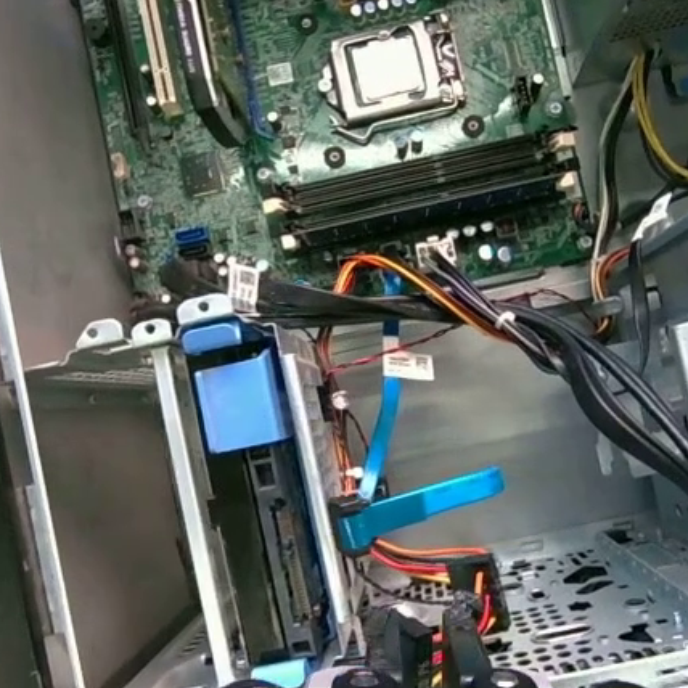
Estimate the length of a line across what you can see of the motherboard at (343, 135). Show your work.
Physical span ≈ 24.7 cm
Edges: (108, 147), (572, 125)
Apparent span = √((572 - 108)² + (147 - 125)²) = 465 px
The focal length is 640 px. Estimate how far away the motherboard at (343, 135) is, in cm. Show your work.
Depth = focal length · physical span / apparent span = 640 · 24.7 / 465 = 34.0 cm
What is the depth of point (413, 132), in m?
0.33
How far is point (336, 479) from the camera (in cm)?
24.7
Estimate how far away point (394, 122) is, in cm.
33.5
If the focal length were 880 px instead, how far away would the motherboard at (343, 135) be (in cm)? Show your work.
Depth = focal length · physical span / apparent span = 880 · 24.7 / 465 = 46.7 cm
